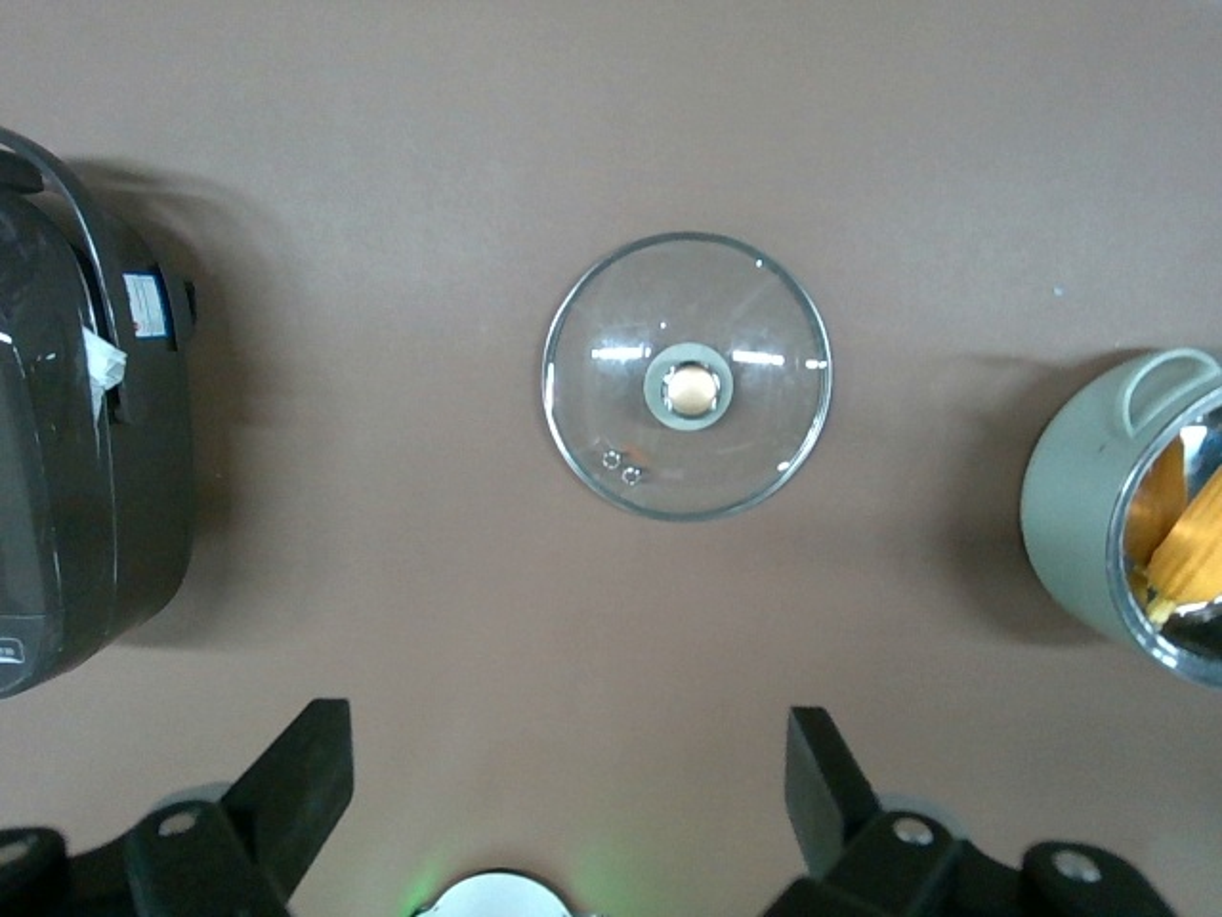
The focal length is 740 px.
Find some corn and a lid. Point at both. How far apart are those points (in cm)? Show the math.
Corn: at (1188, 545), depth ≈ 56.4 cm
Lid: at (611, 363), depth ≈ 61.9 cm
Offset in the image plane ≈ 46.8 cm
Depth offset = 61.9 - 56.4 = 5.5 cm
Total distance = sqrt(offset in the image plane^2 + depth offset^2) = sqrt(46.8^2 + 5.5^2) = 47.1 cm
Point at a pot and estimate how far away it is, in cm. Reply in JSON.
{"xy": [1089, 507], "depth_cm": 52.8}
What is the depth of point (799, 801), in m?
0.138
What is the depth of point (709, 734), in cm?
68.6
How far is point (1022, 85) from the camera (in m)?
0.575
